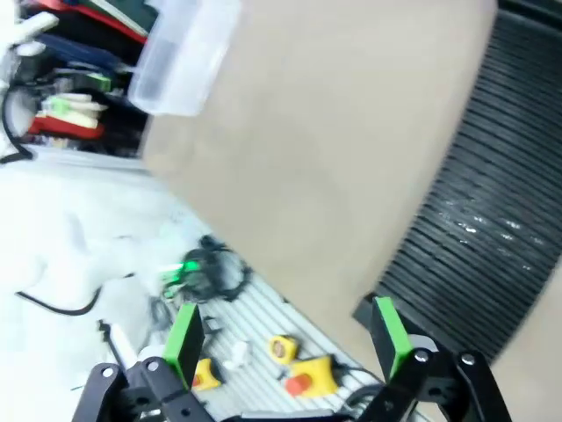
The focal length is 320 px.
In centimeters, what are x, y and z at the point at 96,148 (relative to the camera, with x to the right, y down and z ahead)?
(-130.6, -50.0, 191.5)

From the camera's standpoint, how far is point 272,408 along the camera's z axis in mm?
666

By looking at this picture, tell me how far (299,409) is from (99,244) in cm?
62.8

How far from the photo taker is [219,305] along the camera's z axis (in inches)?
31.72

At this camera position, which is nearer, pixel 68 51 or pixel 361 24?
pixel 361 24

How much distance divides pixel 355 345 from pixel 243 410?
49.6 cm

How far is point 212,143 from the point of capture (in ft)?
2.081

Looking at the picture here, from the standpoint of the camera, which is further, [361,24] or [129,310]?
[129,310]

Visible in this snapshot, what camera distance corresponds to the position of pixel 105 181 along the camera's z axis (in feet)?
5.441

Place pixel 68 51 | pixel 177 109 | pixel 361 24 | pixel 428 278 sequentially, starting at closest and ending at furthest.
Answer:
pixel 428 278 < pixel 361 24 < pixel 177 109 < pixel 68 51

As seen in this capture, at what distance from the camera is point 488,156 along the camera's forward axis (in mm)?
296

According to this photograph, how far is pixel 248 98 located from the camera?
574 millimetres

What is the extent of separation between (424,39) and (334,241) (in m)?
0.321

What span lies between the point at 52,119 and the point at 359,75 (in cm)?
176.4

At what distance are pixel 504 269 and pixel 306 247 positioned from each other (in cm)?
28.2

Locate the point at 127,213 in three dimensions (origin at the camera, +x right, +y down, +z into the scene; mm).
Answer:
(-986, -40, 1854)

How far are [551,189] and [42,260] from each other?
0.931 m

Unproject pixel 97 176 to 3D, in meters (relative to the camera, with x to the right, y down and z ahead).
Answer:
(-1.079, -0.253, 1.623)

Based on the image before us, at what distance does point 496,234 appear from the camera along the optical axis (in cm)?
28.6

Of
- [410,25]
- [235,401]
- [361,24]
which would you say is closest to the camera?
[410,25]

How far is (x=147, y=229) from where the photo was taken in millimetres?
2008

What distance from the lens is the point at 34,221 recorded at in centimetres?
140.6
